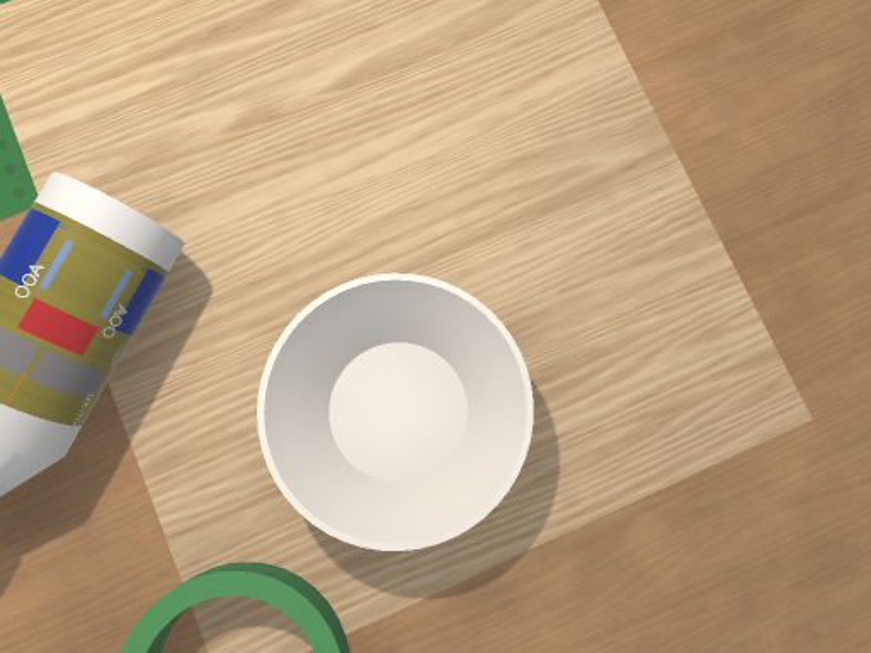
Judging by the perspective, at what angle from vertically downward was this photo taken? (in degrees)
About 9°
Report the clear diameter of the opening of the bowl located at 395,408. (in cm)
About 11 cm
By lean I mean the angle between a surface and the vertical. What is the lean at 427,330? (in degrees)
About 38°
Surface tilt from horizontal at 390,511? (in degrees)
About 53°
